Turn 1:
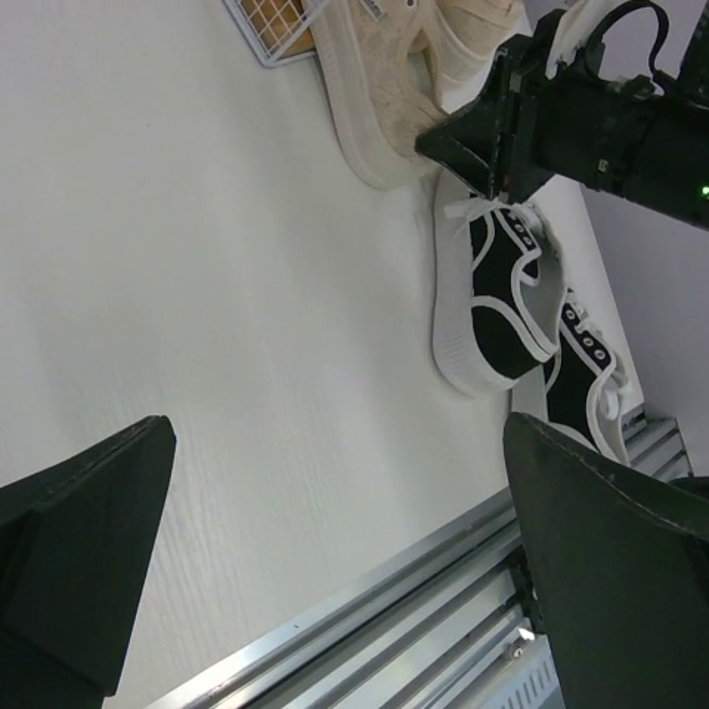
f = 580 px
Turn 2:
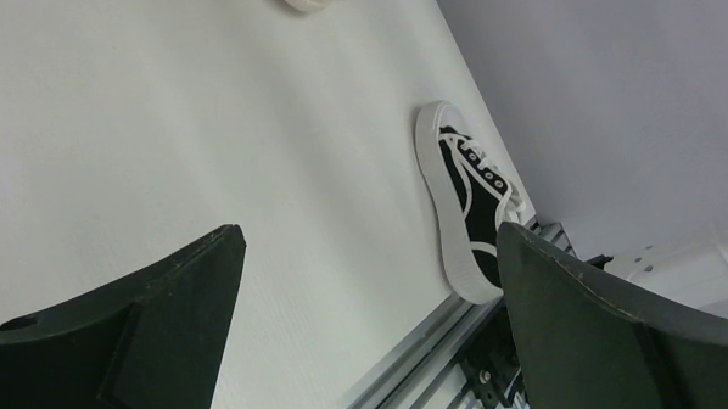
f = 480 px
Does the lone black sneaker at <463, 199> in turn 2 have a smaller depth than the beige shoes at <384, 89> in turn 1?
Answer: No
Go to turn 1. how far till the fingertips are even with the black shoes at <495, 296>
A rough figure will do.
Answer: 238 mm
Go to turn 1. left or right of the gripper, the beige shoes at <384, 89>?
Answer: Right
